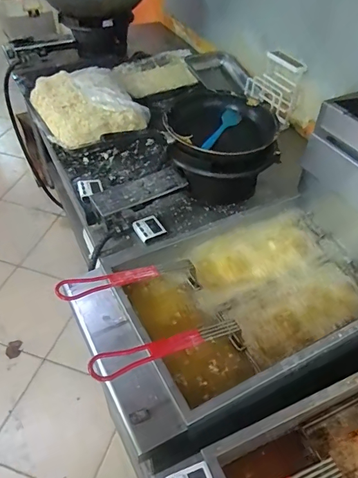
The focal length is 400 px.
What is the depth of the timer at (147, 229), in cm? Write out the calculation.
Opposite edges: (135, 234), (161, 222)
True size ≈ 7.1 cm
Size in the image = √((161 - 135)² + (234 - 222)²) = 29 px
Depth = focal length × true size / size in the image = 400 × 7.1 / 29 = 97.9 cm
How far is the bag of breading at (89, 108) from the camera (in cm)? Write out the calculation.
Opposite edges: (51, 136), (147, 108)
True size ≈ 33.5 cm
Size in the image = √((147 - 51)² + (136 - 108)²) = 100 px
Depth = focal length × true size / size in the image = 400 × 33.5 / 100 = 134.0 cm
